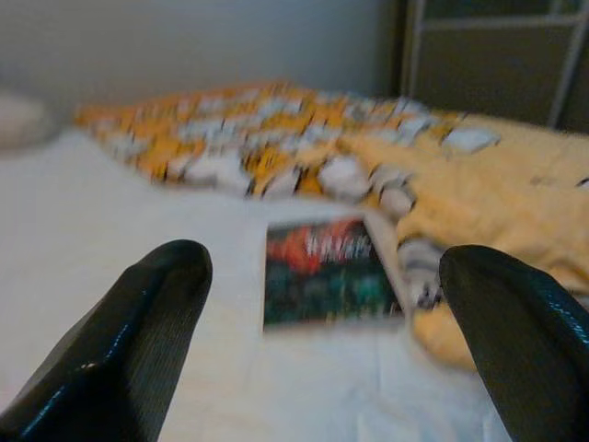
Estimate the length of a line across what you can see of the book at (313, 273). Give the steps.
True size ≈ 13.9 cm
Opposite edges: (265, 279), (383, 266)
Size in the image = √((383 - 265)² + (279 - 266)²) = 119 px
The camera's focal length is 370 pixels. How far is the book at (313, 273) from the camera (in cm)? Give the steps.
Depth = focal length × true size / size in the image = 370 × 13.9 / 119 = 43.2 cm
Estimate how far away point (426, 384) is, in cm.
33.1
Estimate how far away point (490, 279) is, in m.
0.081
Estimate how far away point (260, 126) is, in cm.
95.9
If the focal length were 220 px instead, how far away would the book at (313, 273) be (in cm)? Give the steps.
Depth = focal length × true size / size in the image = 220 × 13.9 / 119 = 25.7 cm
